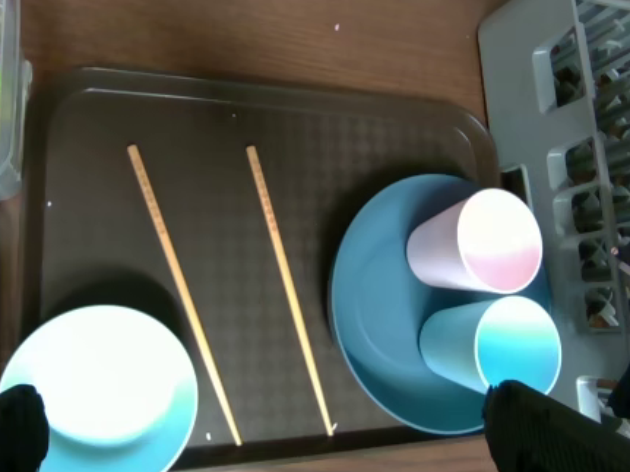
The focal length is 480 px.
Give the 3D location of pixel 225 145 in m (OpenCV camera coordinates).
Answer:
(-0.073, -0.073, 0.380)

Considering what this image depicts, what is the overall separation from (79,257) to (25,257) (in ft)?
0.117

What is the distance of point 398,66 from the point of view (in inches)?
18.13

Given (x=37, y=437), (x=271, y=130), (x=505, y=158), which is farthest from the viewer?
(x=505, y=158)

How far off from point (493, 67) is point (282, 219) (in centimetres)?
26.7

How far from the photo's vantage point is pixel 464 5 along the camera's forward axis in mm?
504

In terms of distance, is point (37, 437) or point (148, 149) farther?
point (148, 149)

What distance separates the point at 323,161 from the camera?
412mm

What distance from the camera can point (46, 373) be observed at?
29.3 centimetres

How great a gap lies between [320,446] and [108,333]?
186mm

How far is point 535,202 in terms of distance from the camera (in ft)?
1.430

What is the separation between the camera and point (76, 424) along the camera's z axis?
307mm

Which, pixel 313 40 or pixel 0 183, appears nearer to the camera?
pixel 0 183

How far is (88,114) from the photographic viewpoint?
1.123ft

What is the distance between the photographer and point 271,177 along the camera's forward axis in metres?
0.392

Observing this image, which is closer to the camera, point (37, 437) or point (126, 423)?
point (37, 437)

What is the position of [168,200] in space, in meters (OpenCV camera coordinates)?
(-0.113, -0.027, 0.356)

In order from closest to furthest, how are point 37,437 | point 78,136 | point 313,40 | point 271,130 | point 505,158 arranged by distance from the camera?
point 37,437 < point 78,136 < point 271,130 < point 313,40 < point 505,158

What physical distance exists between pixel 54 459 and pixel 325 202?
0.273 meters

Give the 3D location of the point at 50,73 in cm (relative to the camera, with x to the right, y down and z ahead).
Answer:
(-20.0, -12.3, 33.9)

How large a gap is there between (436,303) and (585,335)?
0.369 feet

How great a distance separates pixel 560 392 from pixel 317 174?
10.49 inches

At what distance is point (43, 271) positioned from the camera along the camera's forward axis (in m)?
0.314
